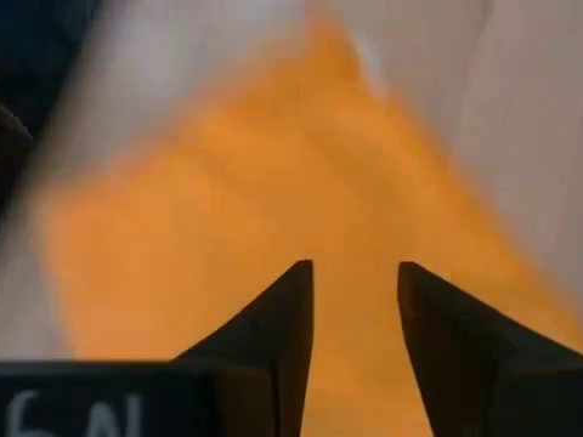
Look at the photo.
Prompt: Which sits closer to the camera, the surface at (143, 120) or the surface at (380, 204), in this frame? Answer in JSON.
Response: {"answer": "surface at (380, 204)"}

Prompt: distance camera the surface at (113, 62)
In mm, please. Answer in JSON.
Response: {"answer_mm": 266}

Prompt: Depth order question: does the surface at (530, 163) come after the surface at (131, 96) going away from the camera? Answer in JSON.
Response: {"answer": false}

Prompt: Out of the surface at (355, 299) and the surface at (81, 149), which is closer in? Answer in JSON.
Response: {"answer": "surface at (355, 299)"}

